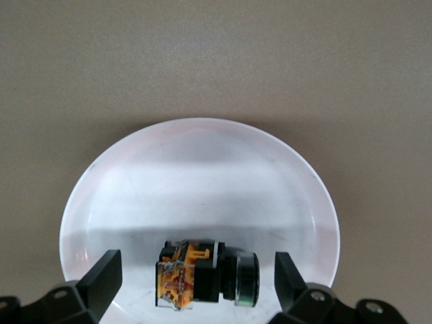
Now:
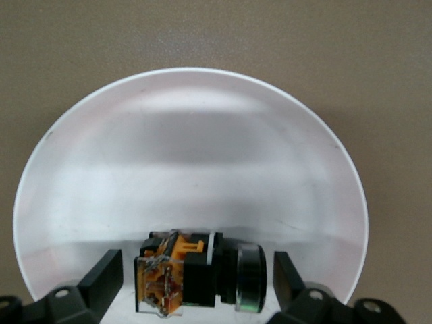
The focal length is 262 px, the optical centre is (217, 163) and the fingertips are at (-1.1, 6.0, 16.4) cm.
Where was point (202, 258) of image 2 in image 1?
[208, 263]
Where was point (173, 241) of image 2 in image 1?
[185, 249]
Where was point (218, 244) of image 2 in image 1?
[221, 252]
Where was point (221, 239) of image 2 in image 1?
[223, 247]
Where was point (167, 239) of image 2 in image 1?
[180, 247]
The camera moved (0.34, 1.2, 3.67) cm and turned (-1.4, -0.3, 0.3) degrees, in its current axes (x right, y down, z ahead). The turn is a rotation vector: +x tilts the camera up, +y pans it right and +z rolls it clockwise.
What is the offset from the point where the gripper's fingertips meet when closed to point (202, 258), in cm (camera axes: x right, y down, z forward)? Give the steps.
Match in image 1: (208, 263)
Lens distortion: small
Without the rotation = (208, 263) rotated by (1.4, 0.3, -0.3) degrees = (210, 256)
Disparity in x = 210 - 202 = 8 px, too small to triangulate
Estimated depth ~ 13.4 cm
Right of the camera = (x - centre x) * depth / focal length = (202 - 217) * 13.4 / 262 = -0.8 cm
Down from the camera = (y - centre y) * depth / focal length = (258 - 163) * 13.4 / 262 = 4.9 cm
Offset = (right, down, depth) - fingertips = (-0.8, 4.9, 13.4) - (-1.1, 6.0, 16.4) = (0.3, -1.1, -3.0) cm
Would closing now pinch that exact spot? maybe
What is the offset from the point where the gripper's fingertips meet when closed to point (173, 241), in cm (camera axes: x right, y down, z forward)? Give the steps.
Match in image 1: (185, 249)
Lens distortion: small
Without the rotation = (185, 249) rotated by (1.4, 0.3, -0.3) degrees = (187, 242)
Disparity in x = 187 - 173 = 14 px
Pixels from centre = 187 - 217 = -30 px
Depth = (focal length * move right - pixels from centre * move ahead) / disparity = (262 * 0.34 - (-30) * 3.67) / 14 = (89.08 - (-110.1)) / 14 = 199.18 / 14 = 14.2 cm
Right of the camera = (x - centre x) * depth / focal length = (173 - 217) * 14.2 / 262 = -2.4 cm
Down from the camera = (y - centre y) * depth / focal length = (241 - 163) * 14.2 / 262 = 4.2 cm
Offset = (right, down, depth) - fingertips = (-2.4, 4.2, 14.2) - (-1.1, 6.0, 16.4) = (-1.3, -1.8, -2.2) cm
Would closing now pinch that exact spot? no
